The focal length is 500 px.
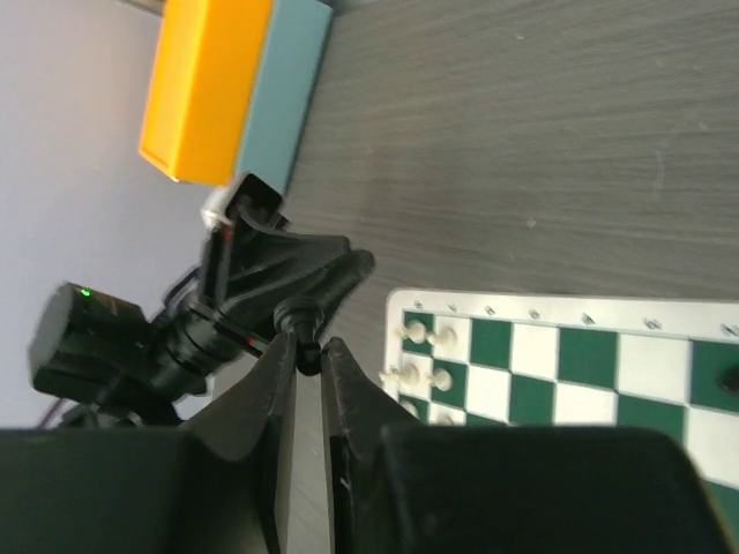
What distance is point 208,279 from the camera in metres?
0.297

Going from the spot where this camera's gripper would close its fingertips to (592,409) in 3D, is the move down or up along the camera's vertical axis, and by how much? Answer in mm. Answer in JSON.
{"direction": "down", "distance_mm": 63}

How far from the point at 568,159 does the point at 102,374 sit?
0.348 meters

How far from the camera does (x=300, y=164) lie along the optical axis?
0.607 metres

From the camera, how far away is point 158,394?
13.64 inches

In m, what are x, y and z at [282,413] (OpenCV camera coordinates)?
(-0.015, 0.024, 0.086)

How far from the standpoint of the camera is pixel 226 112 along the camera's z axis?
0.539 metres

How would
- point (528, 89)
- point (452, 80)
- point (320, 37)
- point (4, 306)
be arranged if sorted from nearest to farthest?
point (528, 89) → point (452, 80) → point (320, 37) → point (4, 306)

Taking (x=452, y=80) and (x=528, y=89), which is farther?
(x=452, y=80)

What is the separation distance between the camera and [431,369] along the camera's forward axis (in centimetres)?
42.9

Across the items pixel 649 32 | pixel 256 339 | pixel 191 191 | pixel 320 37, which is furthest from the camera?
pixel 191 191

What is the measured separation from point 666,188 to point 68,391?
398 millimetres

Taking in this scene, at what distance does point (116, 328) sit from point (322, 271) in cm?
15.5

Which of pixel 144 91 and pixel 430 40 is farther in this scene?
pixel 144 91

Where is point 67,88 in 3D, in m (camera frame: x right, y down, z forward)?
(-0.390, -0.244, 0.606)

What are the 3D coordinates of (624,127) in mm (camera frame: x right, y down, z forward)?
(158, -93, 329)

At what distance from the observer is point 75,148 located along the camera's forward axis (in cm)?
62.6

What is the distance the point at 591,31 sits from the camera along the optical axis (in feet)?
1.145

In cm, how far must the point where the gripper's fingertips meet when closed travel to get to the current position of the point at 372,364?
34.6

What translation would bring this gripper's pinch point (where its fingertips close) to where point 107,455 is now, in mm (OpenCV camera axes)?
(2, -8, -117)

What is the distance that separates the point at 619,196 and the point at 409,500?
13.35 inches

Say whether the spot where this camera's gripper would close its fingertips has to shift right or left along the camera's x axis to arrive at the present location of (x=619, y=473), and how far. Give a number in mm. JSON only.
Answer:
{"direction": "right", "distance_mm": 35}

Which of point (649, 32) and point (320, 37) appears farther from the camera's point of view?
point (320, 37)

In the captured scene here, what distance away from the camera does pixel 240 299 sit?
0.271 m

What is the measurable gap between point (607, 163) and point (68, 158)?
0.627 meters

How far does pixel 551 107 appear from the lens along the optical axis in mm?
366

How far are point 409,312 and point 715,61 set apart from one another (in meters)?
0.267
